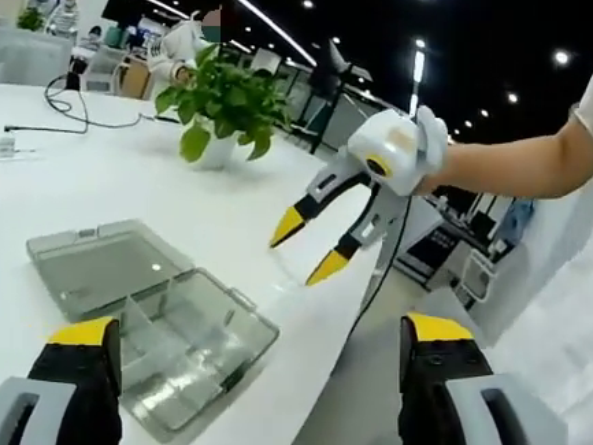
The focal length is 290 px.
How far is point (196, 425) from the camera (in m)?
0.18
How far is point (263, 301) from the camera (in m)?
0.38
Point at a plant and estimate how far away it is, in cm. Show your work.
Position in the image: (225, 100)
Edges: (181, 155), (258, 77)
Size in pixels = sqrt((258 - 181)**2 + (155 - 77)**2) = 110 px
Real size ~ 27.6 cm
Depth = focal length * real size / size in pixels = 290 * 27.6 / 110 = 72.8 cm
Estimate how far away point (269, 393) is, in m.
0.24
